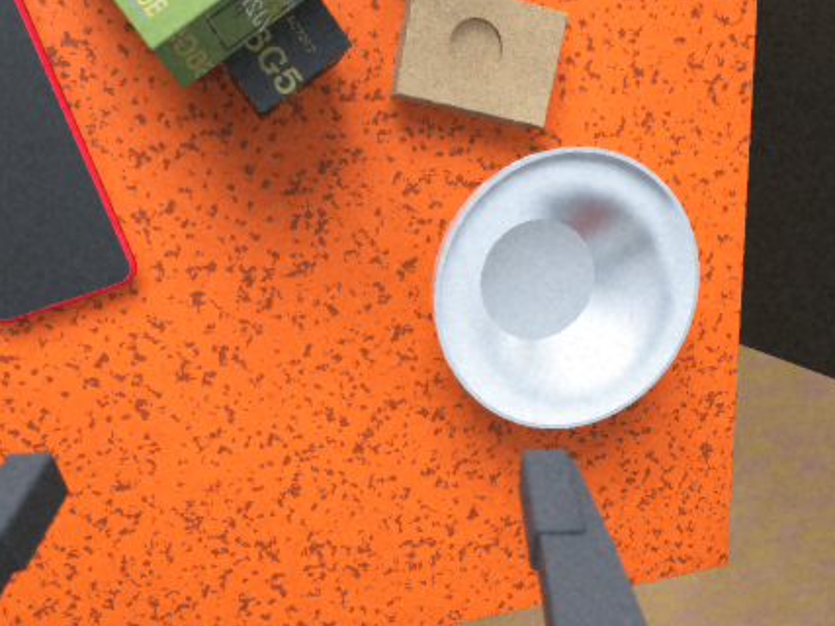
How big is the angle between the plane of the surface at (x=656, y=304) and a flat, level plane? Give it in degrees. 55
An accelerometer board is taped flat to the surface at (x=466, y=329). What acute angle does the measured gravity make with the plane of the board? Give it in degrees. 53
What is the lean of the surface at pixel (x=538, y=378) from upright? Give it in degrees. 50
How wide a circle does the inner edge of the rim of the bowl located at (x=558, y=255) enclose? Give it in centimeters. 13.2
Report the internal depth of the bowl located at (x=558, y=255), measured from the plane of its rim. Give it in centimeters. 4.2
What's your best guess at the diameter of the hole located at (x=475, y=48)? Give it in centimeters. 2.6
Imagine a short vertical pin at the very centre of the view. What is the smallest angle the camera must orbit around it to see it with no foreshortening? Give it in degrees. 73
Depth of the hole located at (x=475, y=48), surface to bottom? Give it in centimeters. 0.4
